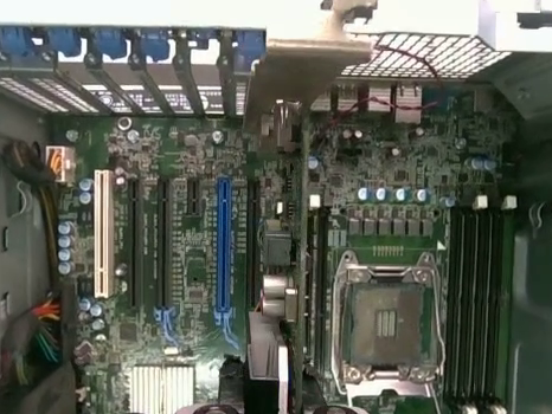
1. How far does the gpu @ (269, 387) lie from the point of view of this shot, in mm?
Looks like 122 millimeters.
2. Distance from the processor socket @ (386, 322) to the surface at (71, 90), in mm?
I get 252 millimeters.
3. Is the surface at (437, 369) more distant from the camera than 100 millimeters? Write 1 for yes and 0 for no.
1
4. Given the green motherboard @ (187, 335) and the surface at (71, 90), return the one closer to the camera.
Looks like the surface at (71, 90).
5. How far back from the lens is the surface at (447, 46), in mm?
The camera is 224 millimeters from the surface at (447, 46).
6. Could you estimate how far the surface at (113, 244) is from the camera, in mm?
Depth: 314 millimeters.
7. Find the depth of the processor socket @ (386, 322). In mm, please.
Close to 331 millimeters.
8. Let me know the depth of the surface at (549, 412). In mm, please.
The camera is 298 millimeters from the surface at (549, 412).
